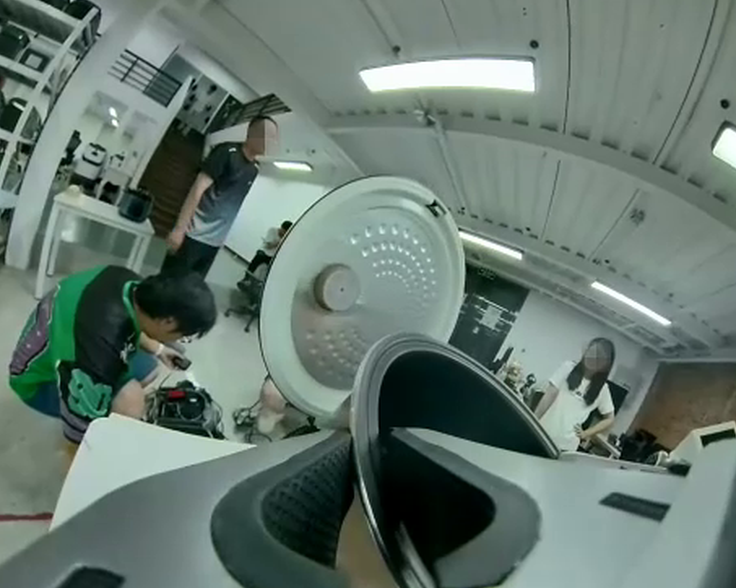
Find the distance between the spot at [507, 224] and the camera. The distance between the lens and the spot at [507, 224] is 3.31m.
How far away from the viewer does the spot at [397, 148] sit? The spot at [397, 148] has a depth from the camera of 2.95m.
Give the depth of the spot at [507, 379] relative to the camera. The spot at [507, 379] appears at a camera distance of 2.49m.
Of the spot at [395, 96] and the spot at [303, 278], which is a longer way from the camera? Comparing the spot at [303, 278] and the spot at [395, 96], the more distant object is the spot at [395, 96].
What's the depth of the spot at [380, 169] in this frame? The depth of the spot at [380, 169] is 3.71m.
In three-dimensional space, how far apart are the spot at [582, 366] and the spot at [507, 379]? In the real scene, the spot at [582, 366] and the spot at [507, 379] are separated by 1.35m, point to point.
